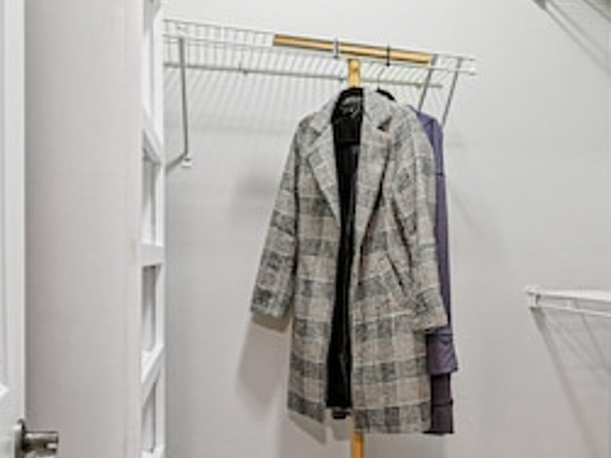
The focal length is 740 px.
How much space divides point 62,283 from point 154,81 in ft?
2.35

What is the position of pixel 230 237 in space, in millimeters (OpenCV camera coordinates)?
(-192, 28, 2184)

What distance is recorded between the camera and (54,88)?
3.79ft

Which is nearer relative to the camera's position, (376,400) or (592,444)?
(376,400)

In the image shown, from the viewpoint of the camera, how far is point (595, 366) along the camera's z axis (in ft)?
7.38

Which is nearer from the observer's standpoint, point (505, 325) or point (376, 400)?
point (376, 400)

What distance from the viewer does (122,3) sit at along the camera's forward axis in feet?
3.83

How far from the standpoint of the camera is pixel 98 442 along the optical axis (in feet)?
3.78

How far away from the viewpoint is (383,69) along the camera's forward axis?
2.23 m

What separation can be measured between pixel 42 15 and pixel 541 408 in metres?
1.77

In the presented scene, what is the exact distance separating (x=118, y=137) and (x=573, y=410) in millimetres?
1721

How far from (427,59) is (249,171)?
0.60 m

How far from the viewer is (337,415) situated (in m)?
1.97

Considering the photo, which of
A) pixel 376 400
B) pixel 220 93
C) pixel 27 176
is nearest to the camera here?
pixel 27 176

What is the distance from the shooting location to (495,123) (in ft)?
7.40

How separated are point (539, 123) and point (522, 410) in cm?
92

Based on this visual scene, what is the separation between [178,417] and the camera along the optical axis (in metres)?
2.14

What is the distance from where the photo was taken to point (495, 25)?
2267mm

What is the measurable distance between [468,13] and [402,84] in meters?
0.33

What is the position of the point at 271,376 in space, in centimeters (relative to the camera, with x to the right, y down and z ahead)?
(-8, 43, 217)

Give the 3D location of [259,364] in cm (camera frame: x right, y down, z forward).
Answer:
(-11, 39, 217)

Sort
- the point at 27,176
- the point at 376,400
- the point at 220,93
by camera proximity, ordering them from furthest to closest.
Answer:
the point at 220,93
the point at 376,400
the point at 27,176
